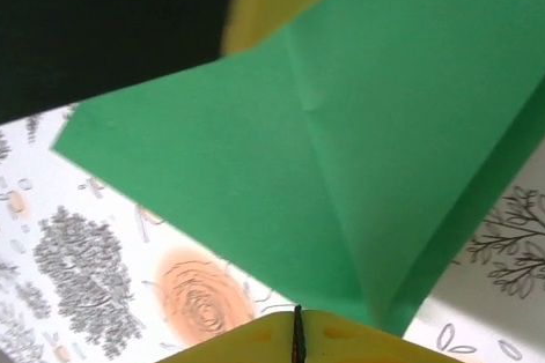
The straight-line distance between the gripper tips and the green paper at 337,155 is 3.9 centimetres.
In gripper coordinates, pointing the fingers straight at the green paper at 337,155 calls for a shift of 0.9 centimetres right and 2.9 centimetres up.
